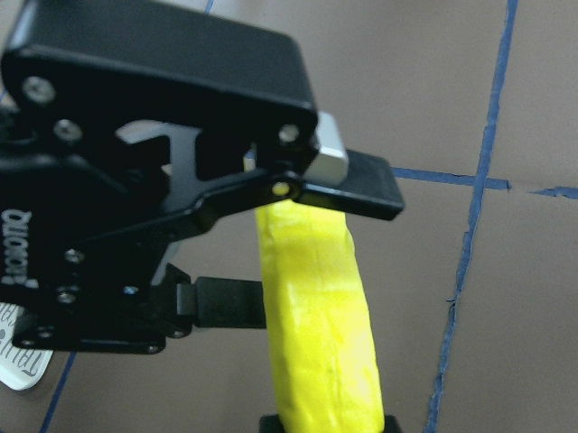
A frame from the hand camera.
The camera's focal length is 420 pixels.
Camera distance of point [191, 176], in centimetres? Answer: 12.6 centimetres.
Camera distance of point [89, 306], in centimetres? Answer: 15.2 centimetres.
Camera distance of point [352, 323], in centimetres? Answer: 14.2 centimetres.
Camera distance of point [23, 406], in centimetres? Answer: 49.5 centimetres.
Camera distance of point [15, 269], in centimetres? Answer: 13.2 centimetres.
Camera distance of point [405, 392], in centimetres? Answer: 34.6 centimetres.
